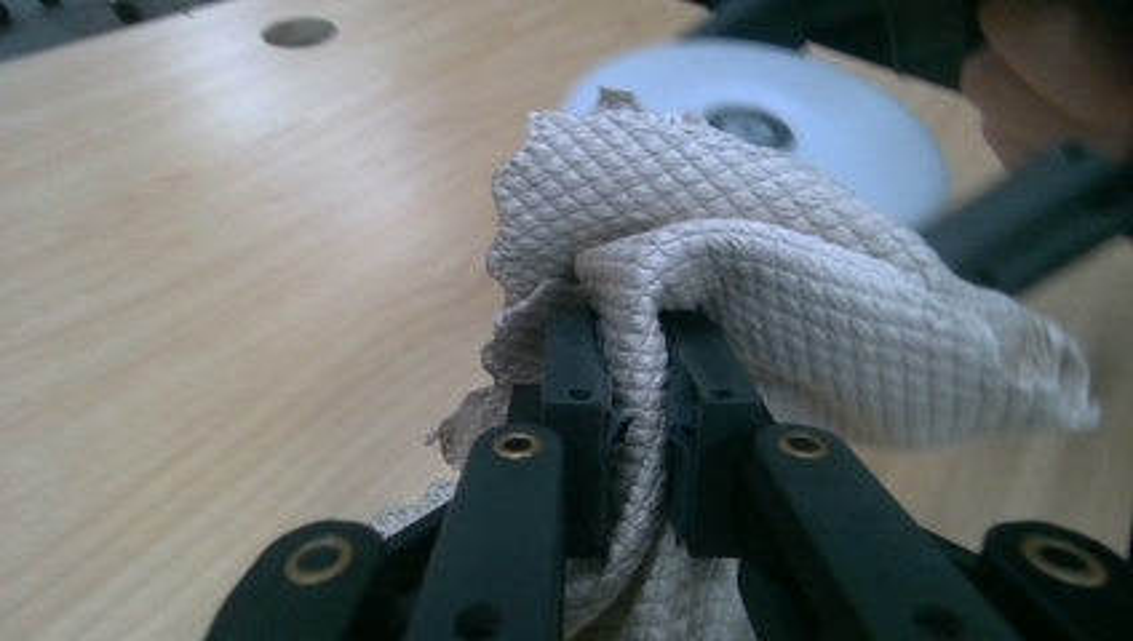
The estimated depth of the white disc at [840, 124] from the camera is 12.7 cm.
